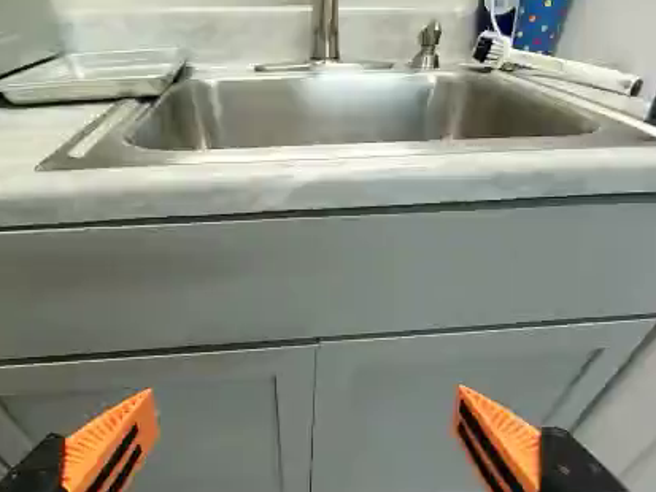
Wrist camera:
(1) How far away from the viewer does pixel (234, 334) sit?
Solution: Roughly 41.1 centimetres
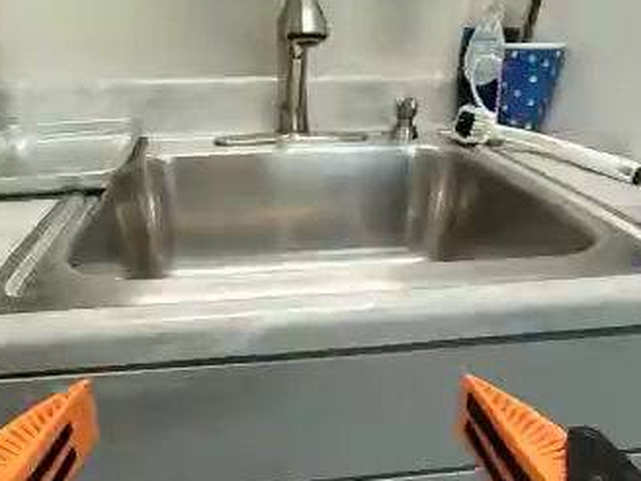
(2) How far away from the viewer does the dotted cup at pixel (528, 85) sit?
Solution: Roughly 77.6 centimetres
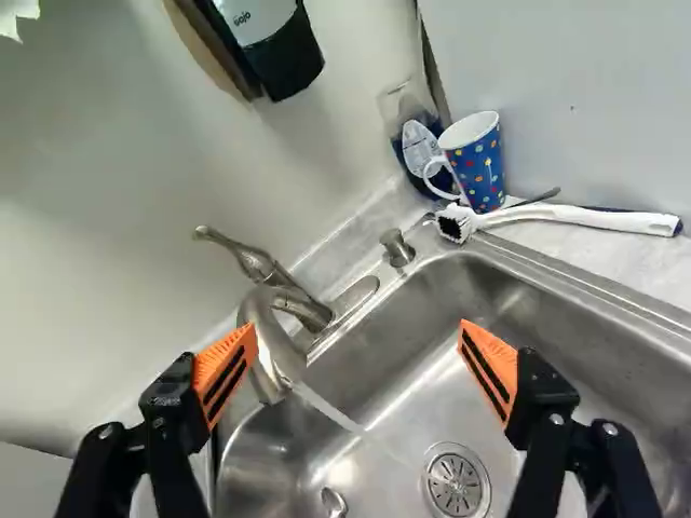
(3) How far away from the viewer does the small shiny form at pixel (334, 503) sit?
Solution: Roughly 45.4 centimetres
